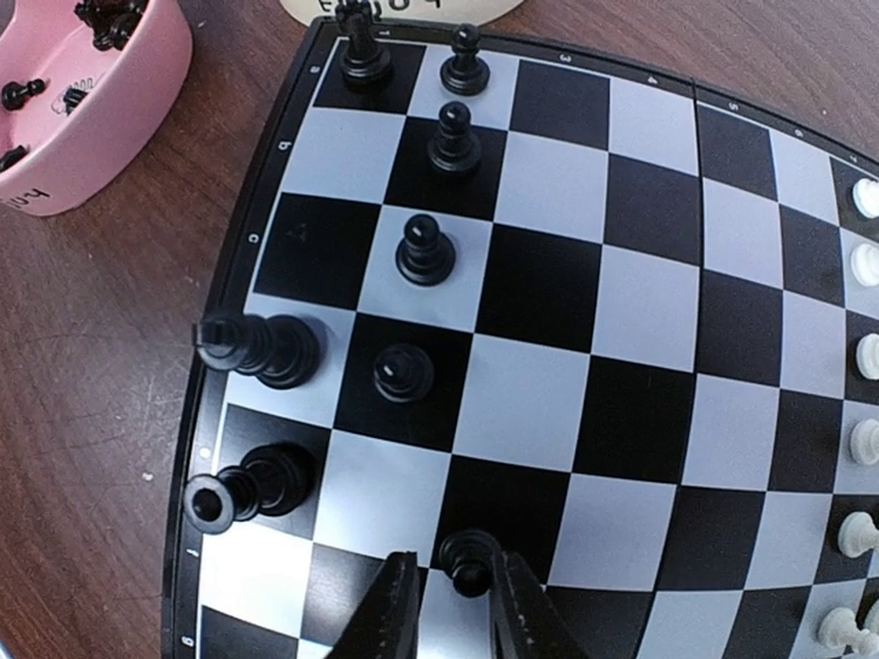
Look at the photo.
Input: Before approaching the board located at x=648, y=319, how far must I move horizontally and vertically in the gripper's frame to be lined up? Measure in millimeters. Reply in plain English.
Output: Aligning the claw with the board located at x=648, y=319 in the end effector's frame takes 54 mm to the right and 40 mm up.
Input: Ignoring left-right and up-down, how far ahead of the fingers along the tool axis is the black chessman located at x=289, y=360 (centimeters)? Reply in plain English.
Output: Projected onto the approach axis, the distance from the fingertips to the black chessman located at x=289, y=360 comes to 3.4 cm.
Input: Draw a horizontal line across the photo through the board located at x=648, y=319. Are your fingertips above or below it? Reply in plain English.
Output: The fingertips appear below the board located at x=648, y=319 in the photo.
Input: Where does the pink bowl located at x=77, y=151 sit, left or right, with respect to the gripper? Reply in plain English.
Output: To bring the tool in line with the pink bowl located at x=77, y=151, nudge it left.
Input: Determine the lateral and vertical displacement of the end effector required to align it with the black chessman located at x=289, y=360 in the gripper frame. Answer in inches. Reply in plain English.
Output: The sideways and vertical offset from the gripper's axis to the black chessman located at x=289, y=360 is 1.6 in to the left and 1.4 in up.
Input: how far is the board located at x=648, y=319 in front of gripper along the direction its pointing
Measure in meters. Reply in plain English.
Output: For the fingertips to be even with the board located at x=648, y=319, the arm must advance 0.049 m.
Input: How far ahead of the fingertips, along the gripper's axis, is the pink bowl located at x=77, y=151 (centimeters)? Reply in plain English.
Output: Only counting the approach direction, the pink bowl located at x=77, y=151 is forward of the fingertip plane by 7.7 cm.
